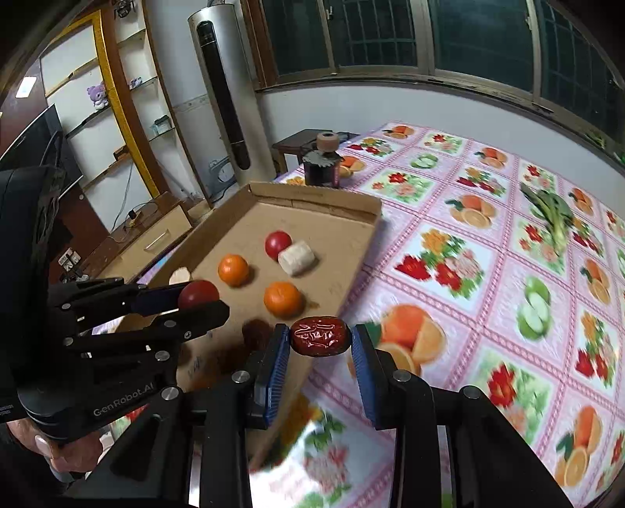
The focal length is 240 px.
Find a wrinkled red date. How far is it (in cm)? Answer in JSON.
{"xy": [322, 335], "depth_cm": 11.4}
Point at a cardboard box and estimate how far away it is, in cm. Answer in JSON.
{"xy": [335, 221], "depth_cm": 30.8}
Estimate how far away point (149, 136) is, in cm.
132.2
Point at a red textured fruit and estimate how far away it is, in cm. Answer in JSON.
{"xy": [276, 240], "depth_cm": 25.7}
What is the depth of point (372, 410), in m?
0.067
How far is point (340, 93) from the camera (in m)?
1.256
